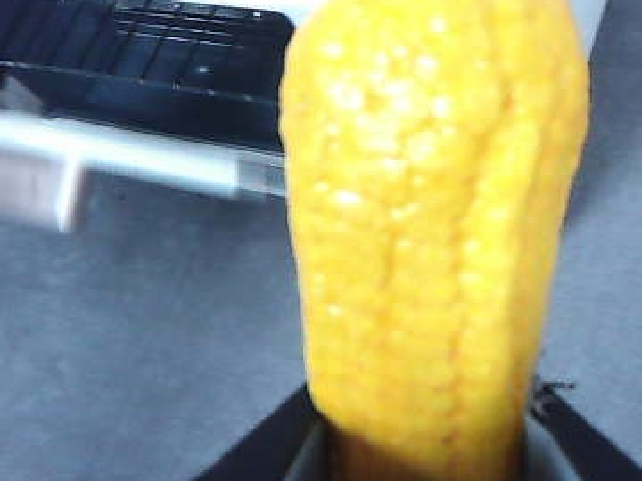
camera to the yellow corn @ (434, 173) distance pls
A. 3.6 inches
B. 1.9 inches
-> A.
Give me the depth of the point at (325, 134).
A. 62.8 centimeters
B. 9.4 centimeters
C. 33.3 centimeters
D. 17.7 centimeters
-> B.
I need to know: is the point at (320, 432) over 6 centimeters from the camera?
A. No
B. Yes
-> B.
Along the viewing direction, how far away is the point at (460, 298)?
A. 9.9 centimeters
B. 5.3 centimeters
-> A.
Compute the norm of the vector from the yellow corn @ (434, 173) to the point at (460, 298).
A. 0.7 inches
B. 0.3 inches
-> A.
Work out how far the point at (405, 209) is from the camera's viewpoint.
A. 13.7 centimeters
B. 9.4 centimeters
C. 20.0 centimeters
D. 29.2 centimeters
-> B.
